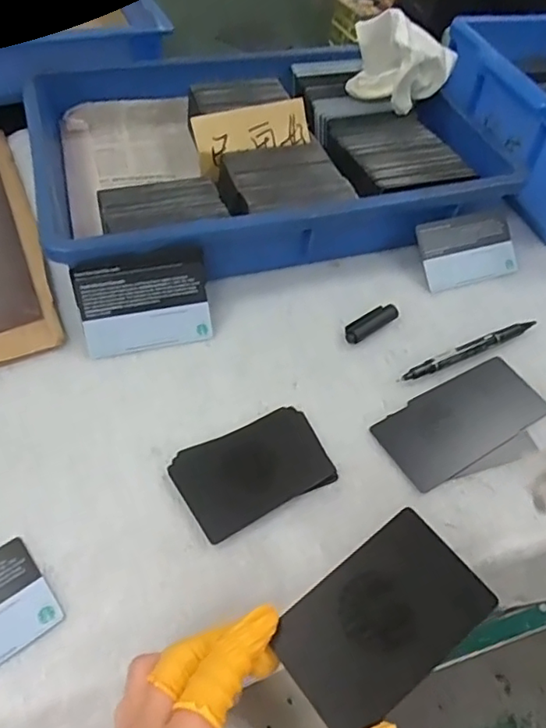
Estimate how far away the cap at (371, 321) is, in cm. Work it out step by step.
Opposite edges: (345, 339), (396, 307)
Real size ≈ 4.4 cm
Apparent size = √((396 - 345)² + (339 - 307)²) = 60 px
Focal length ≈ 580 px
Depth = focal length × real size / apparent size = 580 × 4.4 / 60 = 42.5 cm
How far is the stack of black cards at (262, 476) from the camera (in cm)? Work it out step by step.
Opposite edges: (185, 503), (315, 434)
Real size ≈ 8.9 cm
Apparent size = √((315 - 185)² + (503 - 434)²) = 147 px
Depth = focal length × real size / apparent size = 580 × 8.9 / 147 = 35.1 cm
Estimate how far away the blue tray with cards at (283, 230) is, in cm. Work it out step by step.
Opposite edges: (37, 212), (520, 171)
Real size ≈ 42.1 cm
Apparent size = √((520 - 37)² + (212 - 171)²) = 485 px
Depth = focal length × real size / apparent size = 580 × 42.1 / 485 = 50.3 cm
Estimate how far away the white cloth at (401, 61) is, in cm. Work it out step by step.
Opposite edges: (354, 27), (454, 66)
Real size ≈ 9.4 cm
Apparent size = √((454 - 354)² + (66 - 27)²) = 107 px
Depth = focal length × real size / apparent size = 580 × 9.4 / 107 = 51.0 cm
